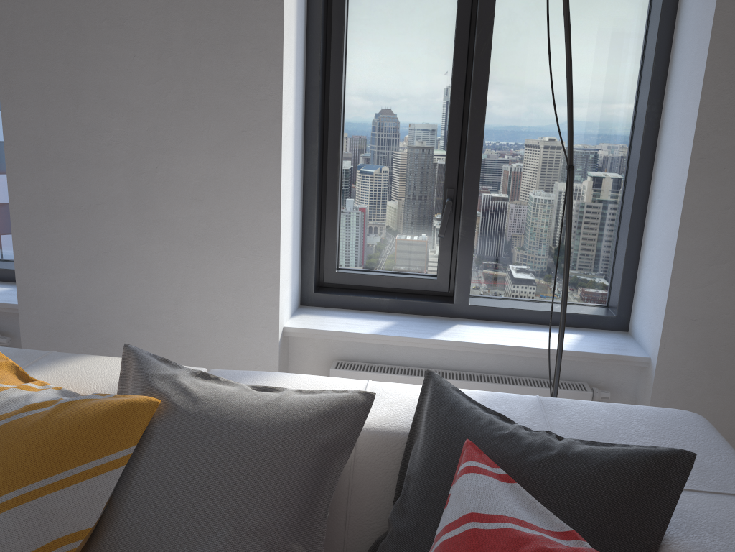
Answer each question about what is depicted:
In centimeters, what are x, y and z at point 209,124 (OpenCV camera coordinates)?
(-53, -51, 214)

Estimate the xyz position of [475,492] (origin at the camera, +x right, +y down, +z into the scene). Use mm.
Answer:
(169, 338, 994)

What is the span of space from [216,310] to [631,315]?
157 centimetres

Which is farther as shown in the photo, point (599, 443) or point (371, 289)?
point (371, 289)

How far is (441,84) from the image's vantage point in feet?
8.08

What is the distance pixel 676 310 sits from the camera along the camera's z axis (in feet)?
6.87

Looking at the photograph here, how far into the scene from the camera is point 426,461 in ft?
3.90

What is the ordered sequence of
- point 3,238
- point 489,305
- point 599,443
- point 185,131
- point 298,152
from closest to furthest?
1. point 599,443
2. point 185,131
3. point 298,152
4. point 489,305
5. point 3,238

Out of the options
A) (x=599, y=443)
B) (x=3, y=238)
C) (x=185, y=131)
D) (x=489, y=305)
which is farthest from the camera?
(x=3, y=238)

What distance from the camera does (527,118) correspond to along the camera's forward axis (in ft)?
8.06

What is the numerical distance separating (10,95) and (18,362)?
1.10 metres

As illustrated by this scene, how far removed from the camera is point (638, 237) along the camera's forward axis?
2.38 metres

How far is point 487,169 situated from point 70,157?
5.05 feet

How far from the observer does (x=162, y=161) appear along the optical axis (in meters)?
2.19

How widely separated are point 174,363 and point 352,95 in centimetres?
152

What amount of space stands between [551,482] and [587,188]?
1.69 meters

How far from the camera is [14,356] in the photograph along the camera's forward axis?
63.8 inches

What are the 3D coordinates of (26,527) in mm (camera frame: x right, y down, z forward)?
(-593, 438, 1108)

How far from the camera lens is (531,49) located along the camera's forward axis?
2397 mm

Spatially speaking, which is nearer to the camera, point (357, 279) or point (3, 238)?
point (357, 279)

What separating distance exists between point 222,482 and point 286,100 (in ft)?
4.52

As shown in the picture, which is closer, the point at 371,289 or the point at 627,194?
the point at 627,194

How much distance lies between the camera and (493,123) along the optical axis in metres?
2.47
